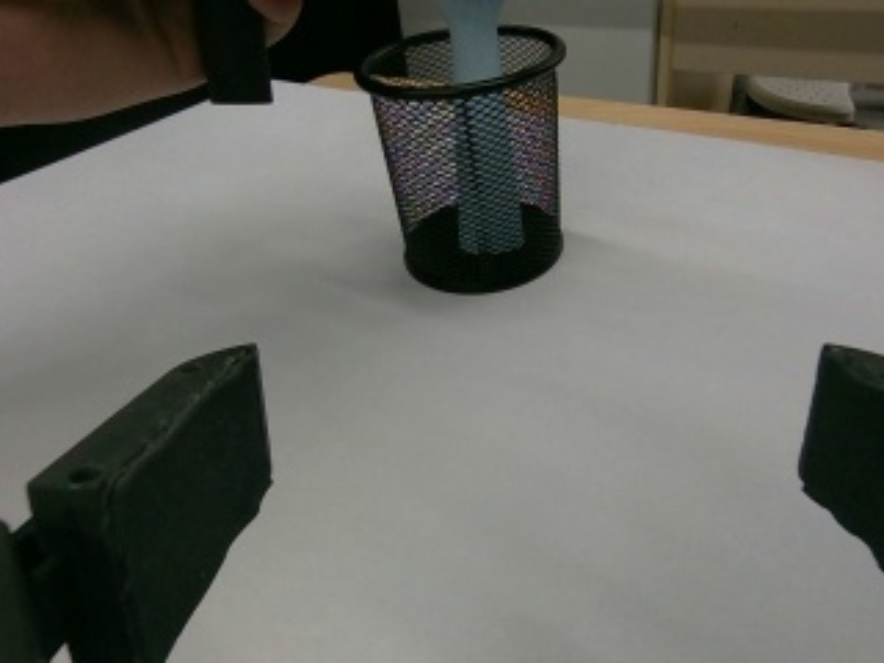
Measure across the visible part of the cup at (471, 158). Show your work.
Physical span ≈ 7.6 cm
Endpoints: (385, 158), (556, 158)
Apparent span = 556 - 385 = 171 px
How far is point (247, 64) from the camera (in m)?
0.23
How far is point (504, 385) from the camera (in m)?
0.24
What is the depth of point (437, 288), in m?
0.29
